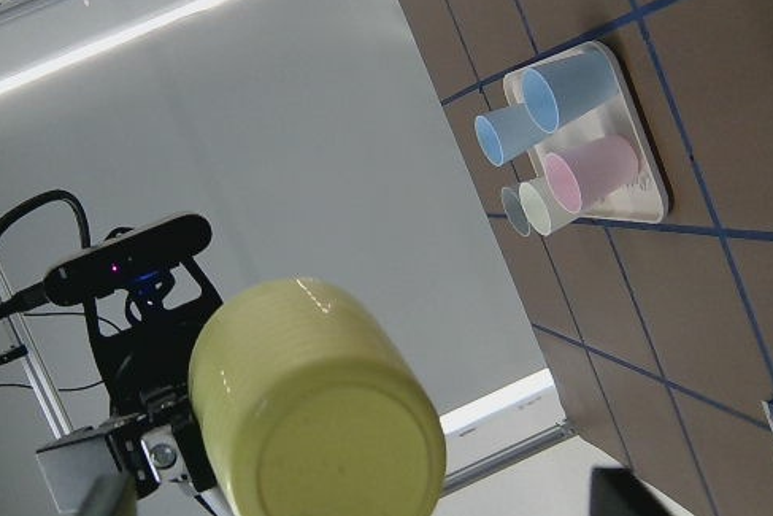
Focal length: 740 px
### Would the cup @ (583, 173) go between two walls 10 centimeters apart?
yes

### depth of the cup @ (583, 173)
roughly 83.6 centimeters

